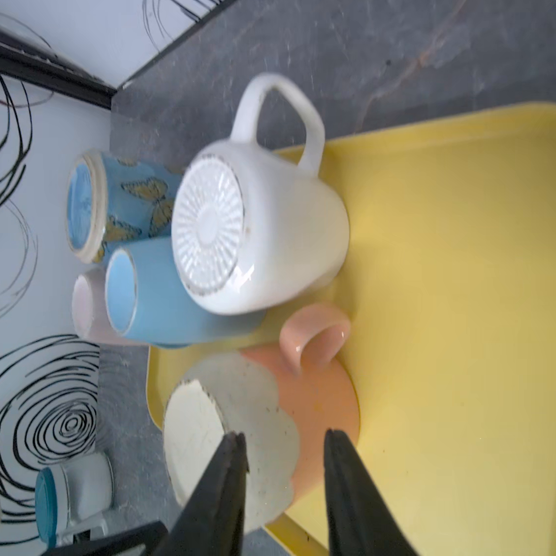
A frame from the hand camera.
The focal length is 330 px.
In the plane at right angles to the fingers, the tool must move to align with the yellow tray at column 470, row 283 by ten centimetres right and zero centimetres up.
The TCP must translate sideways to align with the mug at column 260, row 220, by one centimetre left.
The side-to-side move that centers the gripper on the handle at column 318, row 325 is two centimetres right.
